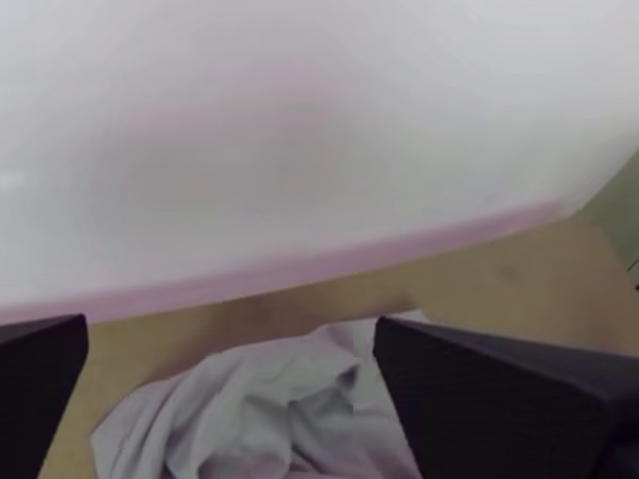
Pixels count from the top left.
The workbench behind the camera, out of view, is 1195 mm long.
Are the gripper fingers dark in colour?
Yes, the gripper fingers are black or very dark.
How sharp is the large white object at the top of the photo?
Blurry and out of focus.
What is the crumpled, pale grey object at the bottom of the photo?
It is a piece of wrinkled fabric.
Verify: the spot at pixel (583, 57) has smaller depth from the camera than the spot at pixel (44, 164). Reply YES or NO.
NO
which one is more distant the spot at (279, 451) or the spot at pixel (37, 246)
spot at (279, 451)
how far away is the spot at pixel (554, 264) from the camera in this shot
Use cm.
54.8
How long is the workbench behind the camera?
1195 mm
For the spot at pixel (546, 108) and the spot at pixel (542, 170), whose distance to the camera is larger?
spot at pixel (542, 170)
